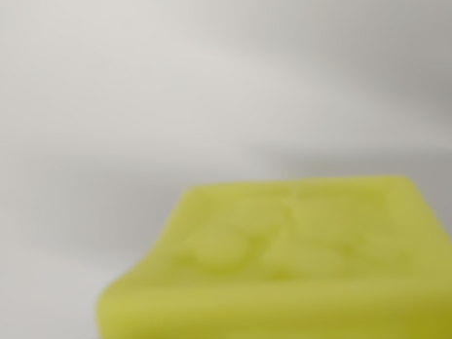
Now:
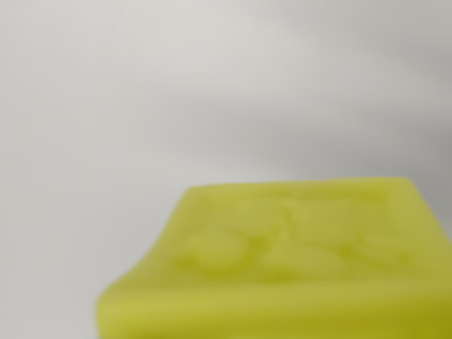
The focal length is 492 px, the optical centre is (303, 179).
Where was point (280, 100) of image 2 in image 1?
[256, 156]
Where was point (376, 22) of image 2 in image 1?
[438, 11]
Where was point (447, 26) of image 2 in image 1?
out of view
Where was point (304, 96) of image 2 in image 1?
[300, 149]
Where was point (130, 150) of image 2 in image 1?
out of view
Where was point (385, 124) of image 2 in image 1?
[448, 197]
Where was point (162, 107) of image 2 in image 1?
[39, 169]
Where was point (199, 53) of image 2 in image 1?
[101, 70]
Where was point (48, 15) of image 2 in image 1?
out of view
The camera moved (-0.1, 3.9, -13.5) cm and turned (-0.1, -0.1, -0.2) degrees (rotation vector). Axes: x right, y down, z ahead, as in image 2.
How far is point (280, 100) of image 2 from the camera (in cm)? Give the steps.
Same point in image 1: (256, 156)
Lens distortion: small
Without the rotation = (256, 156) rotated by (0.1, 0.1, 0.2) degrees = (257, 155)
Disparity in y = 155 - 100 = 55 px
Pixels from centre = 155 - 179 = -24 px
Depth = (focal length · move down - pixels from centre · move ahead) / disparity = (492 · 3.9 - (-24) · (-13.5)) / 55 = (1918.8 - 324) / 55 = 1594.8 / 55 = 29.0 cm
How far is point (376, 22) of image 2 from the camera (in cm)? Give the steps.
Same point in image 1: (438, 11)
Lens distortion: small
Without the rotation = (438, 11) rotated by (0.1, 0.1, 0.2) degrees = (440, 10)
Disparity in x = 440 - 376 = 64 px
Pixels from centre = 440 - 303 = 137 px
Depth = (focal length · move right - pixels from centre · move ahead) / disparity = (492 · (-0.1) - 137 · (-13.5)) / 64 = (-49.2 - (-1849.5)) / 64 = 1800.3 / 64 = 28.1 cm
